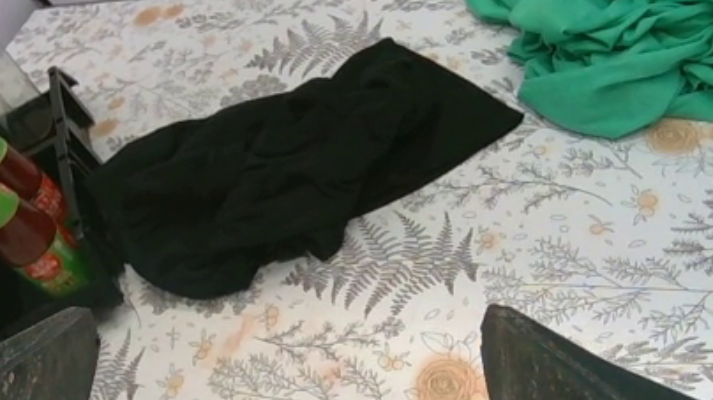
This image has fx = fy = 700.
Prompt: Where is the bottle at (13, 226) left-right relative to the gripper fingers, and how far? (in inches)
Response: Estimate: 8.6 in left.

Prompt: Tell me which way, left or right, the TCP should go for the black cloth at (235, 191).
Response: Left for the black cloth at (235, 191).

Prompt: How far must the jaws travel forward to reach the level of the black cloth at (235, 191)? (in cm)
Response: About 30.1 cm along the axis.

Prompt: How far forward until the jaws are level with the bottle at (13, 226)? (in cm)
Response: The bottle at (13, 226): 27.0 cm.

